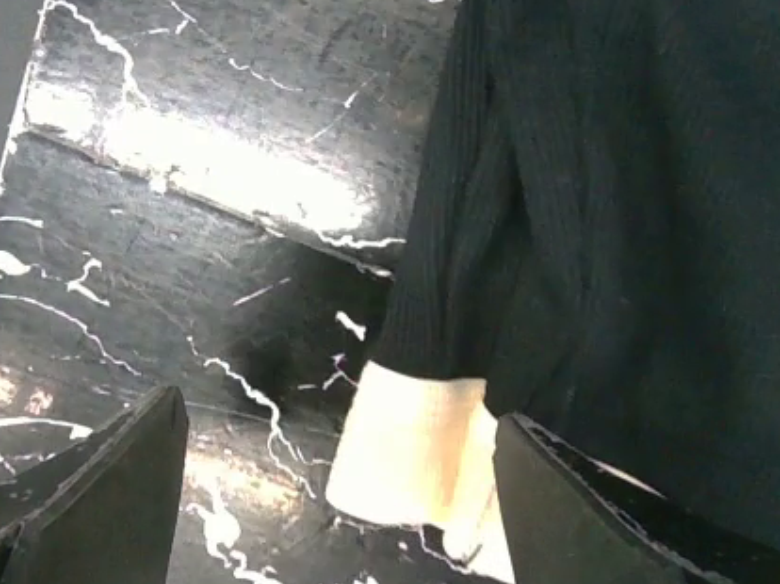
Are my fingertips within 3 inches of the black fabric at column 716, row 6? Nope.
